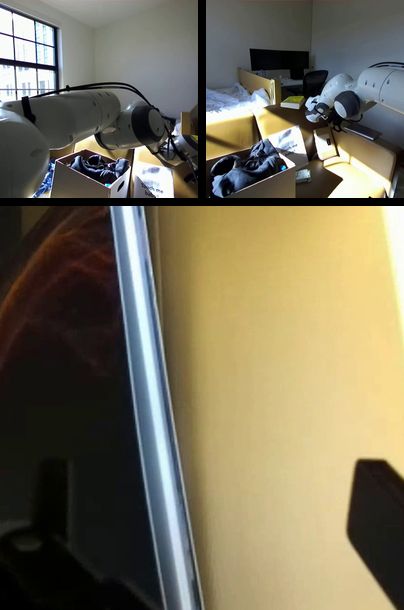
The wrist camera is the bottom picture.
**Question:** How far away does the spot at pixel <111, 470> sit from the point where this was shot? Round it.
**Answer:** I'd say 0.24 m.

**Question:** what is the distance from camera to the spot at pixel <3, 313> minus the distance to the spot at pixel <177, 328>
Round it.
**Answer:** 0.05 m behind.

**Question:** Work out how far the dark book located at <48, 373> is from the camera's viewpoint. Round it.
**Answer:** Estimated at 0.28 m.

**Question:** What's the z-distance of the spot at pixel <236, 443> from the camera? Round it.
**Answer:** 0.27 m, roughly.

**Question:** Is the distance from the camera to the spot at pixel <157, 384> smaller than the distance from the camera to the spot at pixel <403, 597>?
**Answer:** no

